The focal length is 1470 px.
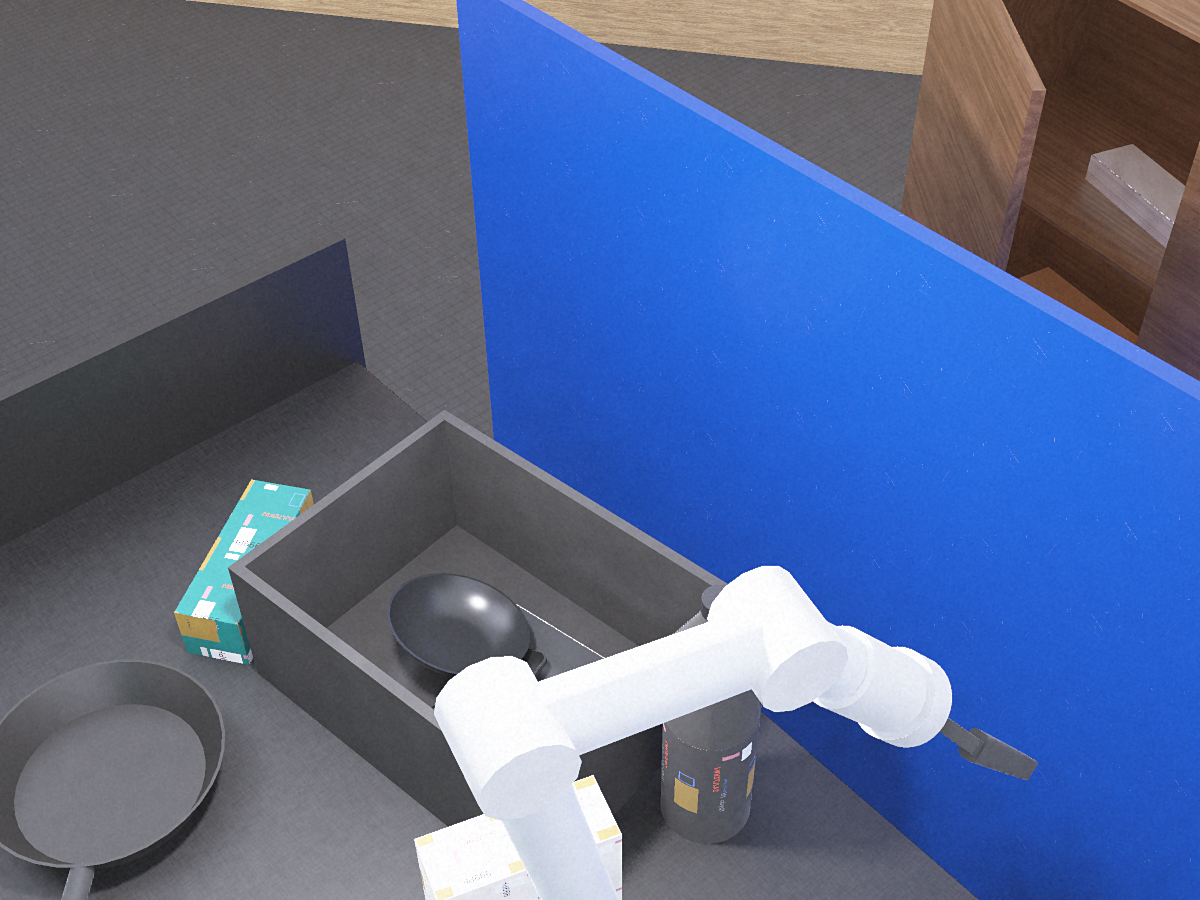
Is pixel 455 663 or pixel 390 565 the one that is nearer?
pixel 455 663

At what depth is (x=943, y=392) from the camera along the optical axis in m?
1.403

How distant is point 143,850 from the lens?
1370 mm

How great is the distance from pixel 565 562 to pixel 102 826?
0.533m

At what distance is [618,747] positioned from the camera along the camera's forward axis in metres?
1.361

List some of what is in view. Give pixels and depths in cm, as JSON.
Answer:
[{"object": "bowl", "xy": [455, 622], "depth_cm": 156.6}]

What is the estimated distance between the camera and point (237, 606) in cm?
153.7

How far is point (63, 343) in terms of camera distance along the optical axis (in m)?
3.157

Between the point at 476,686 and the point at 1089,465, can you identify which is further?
the point at 1089,465

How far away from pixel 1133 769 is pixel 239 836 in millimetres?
878

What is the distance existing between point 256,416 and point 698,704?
1.106 meters

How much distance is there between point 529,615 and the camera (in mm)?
1598

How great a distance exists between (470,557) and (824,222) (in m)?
0.560

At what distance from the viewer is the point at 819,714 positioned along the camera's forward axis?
1872 millimetres

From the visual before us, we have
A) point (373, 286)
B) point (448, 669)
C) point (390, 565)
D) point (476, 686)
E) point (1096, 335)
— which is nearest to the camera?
point (476, 686)

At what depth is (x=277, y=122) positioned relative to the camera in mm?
3789

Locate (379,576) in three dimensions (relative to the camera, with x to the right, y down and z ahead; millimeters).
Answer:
(-245, 141, 1632)

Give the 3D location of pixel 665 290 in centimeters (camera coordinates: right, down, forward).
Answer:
(7.5, -18.4, 168.8)
